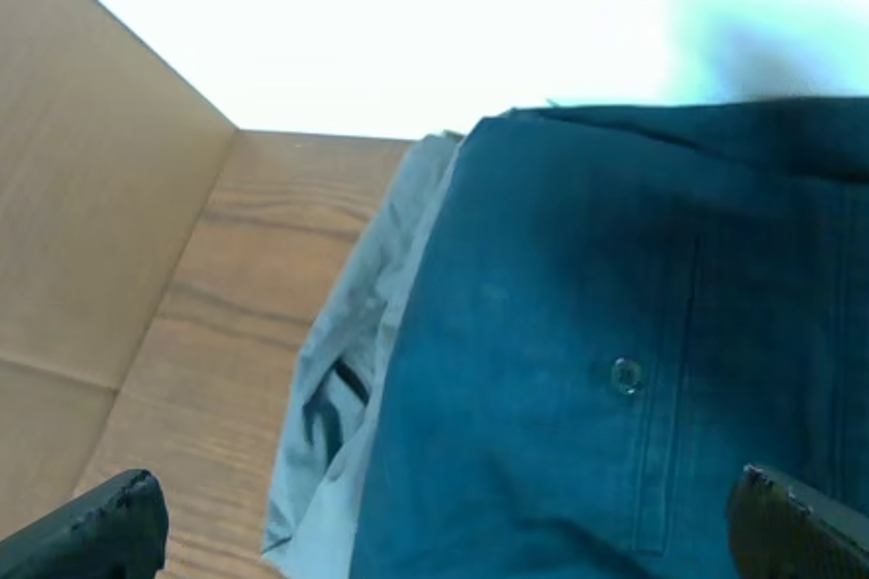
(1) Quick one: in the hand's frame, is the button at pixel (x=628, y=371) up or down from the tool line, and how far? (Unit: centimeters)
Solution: down: 7.9 cm
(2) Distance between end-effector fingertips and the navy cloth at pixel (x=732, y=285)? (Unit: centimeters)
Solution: approximately 20.0 cm
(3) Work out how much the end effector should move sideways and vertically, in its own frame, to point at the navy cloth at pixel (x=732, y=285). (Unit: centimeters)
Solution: right: 11.5 cm and down: 4.4 cm
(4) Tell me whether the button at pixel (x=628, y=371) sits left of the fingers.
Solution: no
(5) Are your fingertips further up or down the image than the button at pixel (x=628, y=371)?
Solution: down
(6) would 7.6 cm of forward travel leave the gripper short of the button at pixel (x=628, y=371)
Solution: yes
